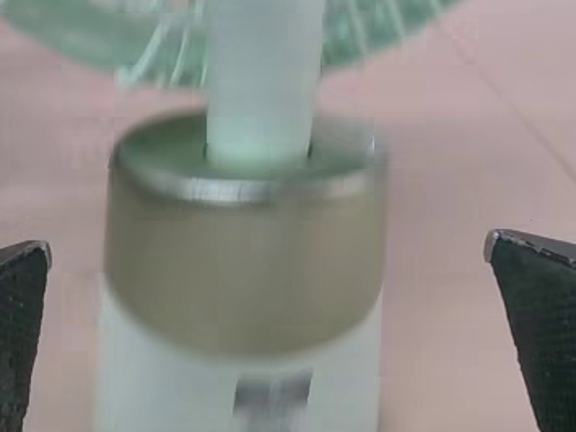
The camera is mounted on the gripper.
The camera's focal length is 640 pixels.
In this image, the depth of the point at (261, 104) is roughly 4.1 inches.
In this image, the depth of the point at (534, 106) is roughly 12.7 inches.
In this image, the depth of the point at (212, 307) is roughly 4.4 inches.
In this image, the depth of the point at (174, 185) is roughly 4.2 inches.
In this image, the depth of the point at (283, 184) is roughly 4.0 inches.
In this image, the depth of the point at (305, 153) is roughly 4.5 inches.
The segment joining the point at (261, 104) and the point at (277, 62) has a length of 0.3 inches.
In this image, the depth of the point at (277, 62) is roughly 3.9 inches.
